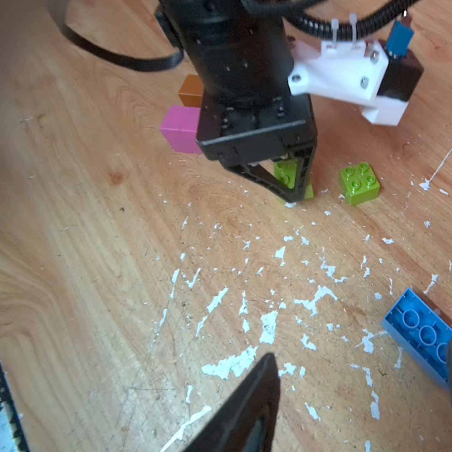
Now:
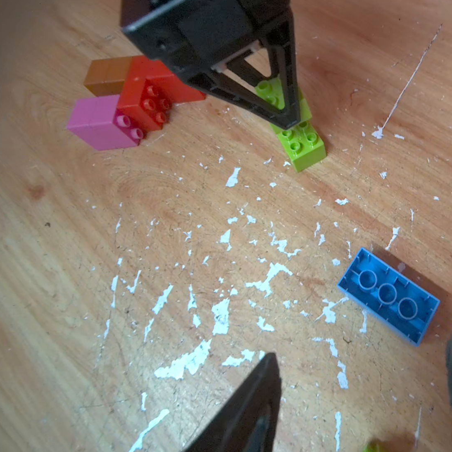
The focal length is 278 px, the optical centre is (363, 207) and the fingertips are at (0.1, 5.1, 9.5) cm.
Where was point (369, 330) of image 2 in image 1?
[403, 367]
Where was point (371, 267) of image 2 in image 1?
[413, 308]
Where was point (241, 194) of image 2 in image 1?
[298, 216]
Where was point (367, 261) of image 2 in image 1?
[409, 301]
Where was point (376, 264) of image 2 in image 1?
[416, 305]
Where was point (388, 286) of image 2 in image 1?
[427, 329]
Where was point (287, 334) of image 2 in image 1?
[328, 355]
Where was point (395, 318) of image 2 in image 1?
[431, 360]
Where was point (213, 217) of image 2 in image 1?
[271, 232]
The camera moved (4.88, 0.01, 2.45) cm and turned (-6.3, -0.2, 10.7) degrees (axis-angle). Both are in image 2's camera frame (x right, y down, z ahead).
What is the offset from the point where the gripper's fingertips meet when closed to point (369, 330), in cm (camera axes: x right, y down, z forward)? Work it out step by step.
Match in image 1: (403, 367)
Lens distortion: small
Without the rotation = (403, 367) rotated by (6.3, 0.2, -10.7) degrees = (427, 319)
Shift in x = 427 - 369 = 58 px
Pixels from centre = 427 - 363 = 64 px
Depth = (focal length * move right - pixels from centre * move ahead) / shift = (278 * 4.88 - 64 * 2.45) / 58 = (1356.64 - 156.8) / 58 = 1199.84 / 58 = 20.7 cm
Right of the camera ≈ 0.4 cm
Down from the camera ≈ 8.6 cm
Offset = (right, down, depth) - fingertips = (0.4, 8.6, 20.7) - (0.1, 5.1, 9.5) = (0.3, 3.5, 11.2) cm
Would closing now pinch that exact spot? no
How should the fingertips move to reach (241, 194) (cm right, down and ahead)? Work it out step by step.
Match in image 1: (298, 216)
Lens distortion: small
Without the rotation = (298, 216) rotated by (6.3, 0.2, -10.7) degrees = (299, 197)
Shift in x = 299 - 241 = 58 px
Pixels from centre = 299 - 363 = -64 px
Depth = (focal length * move right - pixels from centre * move ahead) / shift = (278 * 4.88 - (-64) * 2.45) / 58 = (1356.64 - (-156.8)) / 58 = 1513.44 / 58 = 26.1 cm
Right of the camera ≈ -11.6 cm
Down from the camera ≈ -1.1 cm
Offset = (right, down, depth) - fingertips = (-11.6, -1.1, 26.1) - (0.1, 5.1, 9.5) = (-11.7, -6.2, 16.6) cm
Would closing now pinch that exact spot? no
